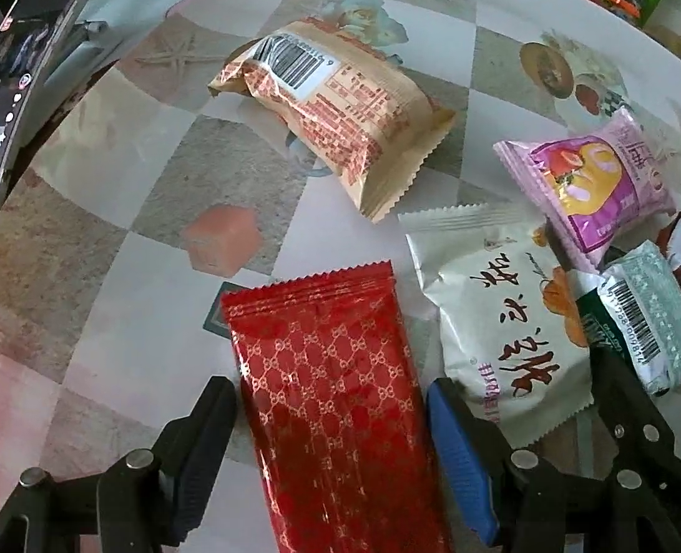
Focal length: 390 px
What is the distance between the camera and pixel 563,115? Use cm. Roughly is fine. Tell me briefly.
Looks like 18 cm.
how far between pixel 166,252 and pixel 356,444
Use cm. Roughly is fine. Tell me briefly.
Roughly 10 cm in a straight line.
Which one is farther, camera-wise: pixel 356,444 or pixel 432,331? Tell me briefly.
It's pixel 432,331.
